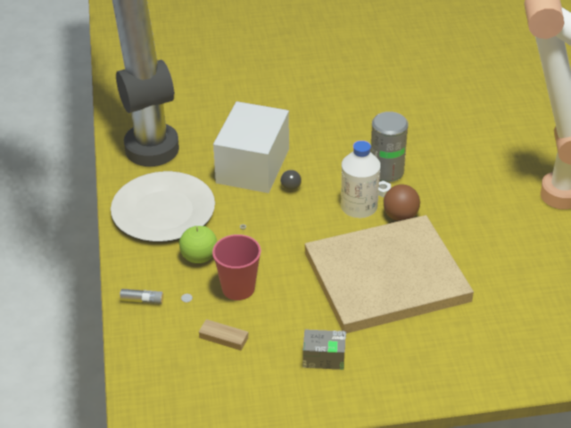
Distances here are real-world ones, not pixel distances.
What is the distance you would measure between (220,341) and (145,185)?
0.412 meters

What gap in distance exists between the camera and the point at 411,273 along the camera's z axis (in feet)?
6.141

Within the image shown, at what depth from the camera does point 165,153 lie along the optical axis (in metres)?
2.109

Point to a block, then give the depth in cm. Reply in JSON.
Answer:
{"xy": [223, 334], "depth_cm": 178.7}

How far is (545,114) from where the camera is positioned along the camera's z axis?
223.3 cm

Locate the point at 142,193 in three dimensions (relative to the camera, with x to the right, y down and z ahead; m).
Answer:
(-0.264, -0.037, 2.055)

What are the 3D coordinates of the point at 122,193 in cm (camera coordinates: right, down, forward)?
(-29.9, -3.9, 204.6)

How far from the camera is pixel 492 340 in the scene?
179.5 centimetres

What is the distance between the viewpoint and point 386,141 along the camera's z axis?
201.2 cm

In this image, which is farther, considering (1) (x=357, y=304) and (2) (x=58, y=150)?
(2) (x=58, y=150)

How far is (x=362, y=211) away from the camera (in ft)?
6.569

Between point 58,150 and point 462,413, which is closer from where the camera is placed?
point 462,413

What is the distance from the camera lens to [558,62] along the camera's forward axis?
5.991 ft

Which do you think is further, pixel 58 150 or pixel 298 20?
pixel 58 150

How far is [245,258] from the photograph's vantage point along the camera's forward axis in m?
1.874

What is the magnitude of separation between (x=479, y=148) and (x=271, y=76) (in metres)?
0.473

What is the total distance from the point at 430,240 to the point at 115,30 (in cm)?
94.4

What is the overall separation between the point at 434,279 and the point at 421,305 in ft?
0.205
